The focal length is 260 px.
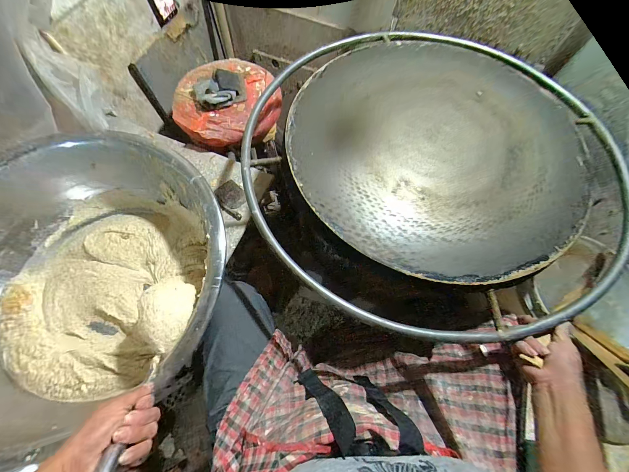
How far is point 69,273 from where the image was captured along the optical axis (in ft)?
2.03

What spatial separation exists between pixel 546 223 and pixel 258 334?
1.998ft

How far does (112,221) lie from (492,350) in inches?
34.61

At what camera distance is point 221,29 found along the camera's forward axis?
104.8cm

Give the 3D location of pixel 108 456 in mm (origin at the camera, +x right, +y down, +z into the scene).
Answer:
(-223, 238, 286)

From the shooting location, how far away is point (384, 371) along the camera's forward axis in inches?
22.14

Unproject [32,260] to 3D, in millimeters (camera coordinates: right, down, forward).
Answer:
(-682, 59, 639)

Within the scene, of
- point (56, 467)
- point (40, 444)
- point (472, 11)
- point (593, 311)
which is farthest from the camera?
point (472, 11)

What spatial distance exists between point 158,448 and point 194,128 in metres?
1.18

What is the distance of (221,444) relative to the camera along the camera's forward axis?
42.5 cm

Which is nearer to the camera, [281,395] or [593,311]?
[281,395]

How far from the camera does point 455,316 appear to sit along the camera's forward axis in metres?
0.55

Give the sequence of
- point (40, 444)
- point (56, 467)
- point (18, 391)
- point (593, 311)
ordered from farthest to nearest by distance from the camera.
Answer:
point (593, 311) > point (18, 391) > point (40, 444) > point (56, 467)

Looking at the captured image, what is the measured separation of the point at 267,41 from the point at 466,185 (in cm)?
100.4

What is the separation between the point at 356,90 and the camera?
0.64 m

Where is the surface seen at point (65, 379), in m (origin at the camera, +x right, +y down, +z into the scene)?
(-0.499, 0.289, 0.532)

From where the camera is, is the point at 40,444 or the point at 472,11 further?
the point at 472,11

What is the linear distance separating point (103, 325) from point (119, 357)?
0.12 meters

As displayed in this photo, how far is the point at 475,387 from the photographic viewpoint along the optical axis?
17.82 inches

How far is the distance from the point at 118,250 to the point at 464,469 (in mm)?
749

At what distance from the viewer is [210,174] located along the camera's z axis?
29.87 inches

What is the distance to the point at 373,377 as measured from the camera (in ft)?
1.86

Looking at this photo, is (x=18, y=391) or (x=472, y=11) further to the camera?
(x=472, y=11)
